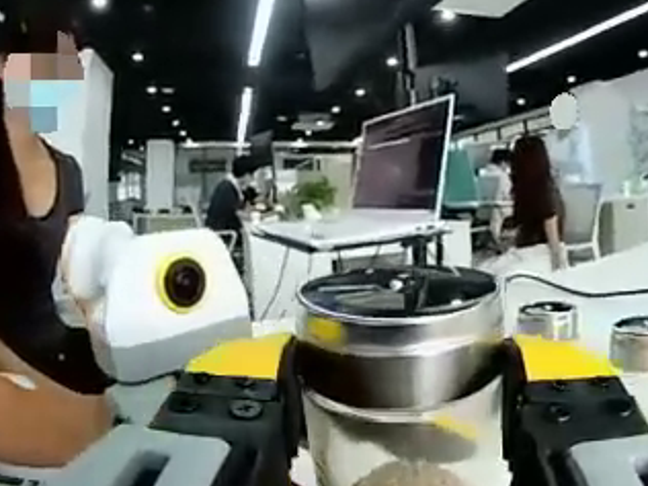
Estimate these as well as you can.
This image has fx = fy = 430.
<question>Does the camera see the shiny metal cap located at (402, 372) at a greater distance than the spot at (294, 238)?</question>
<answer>no</answer>
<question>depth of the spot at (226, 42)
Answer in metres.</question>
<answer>Somewhere near 4.731 m.</answer>
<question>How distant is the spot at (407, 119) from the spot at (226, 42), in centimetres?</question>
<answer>Around 460.5 cm.</answer>
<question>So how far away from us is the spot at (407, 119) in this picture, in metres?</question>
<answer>It's about 0.872 m away.</answer>
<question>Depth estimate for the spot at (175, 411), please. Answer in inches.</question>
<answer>Depth: 3.0 in.</answer>
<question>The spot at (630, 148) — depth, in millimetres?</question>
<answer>Maybe 4582 mm.</answer>
